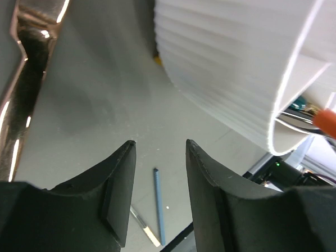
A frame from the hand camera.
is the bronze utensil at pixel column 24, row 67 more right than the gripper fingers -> No.
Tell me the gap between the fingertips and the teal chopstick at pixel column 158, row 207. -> Straight-line range from the fingertips to the teal chopstick at pixel column 158, row 207: 159 millimeters.
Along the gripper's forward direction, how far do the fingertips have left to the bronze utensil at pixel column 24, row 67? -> Projected onto the approach axis, the distance from the fingertips to the bronze utensil at pixel column 24, row 67 comes to 5 millimeters.
